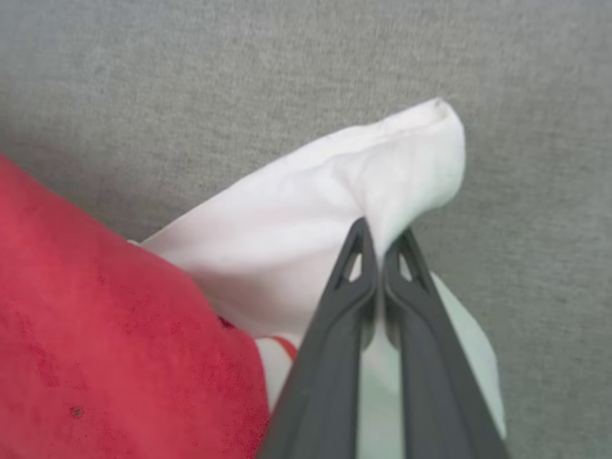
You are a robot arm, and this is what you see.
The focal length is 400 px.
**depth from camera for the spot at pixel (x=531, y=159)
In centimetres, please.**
13.5 centimetres

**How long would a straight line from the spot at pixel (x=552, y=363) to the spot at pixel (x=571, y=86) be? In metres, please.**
0.102 metres

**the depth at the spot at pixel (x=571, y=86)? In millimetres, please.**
133 millimetres

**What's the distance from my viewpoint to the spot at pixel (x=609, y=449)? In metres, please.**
0.125 metres

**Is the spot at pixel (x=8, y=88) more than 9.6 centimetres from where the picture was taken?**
Yes

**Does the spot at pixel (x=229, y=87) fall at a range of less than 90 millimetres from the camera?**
No

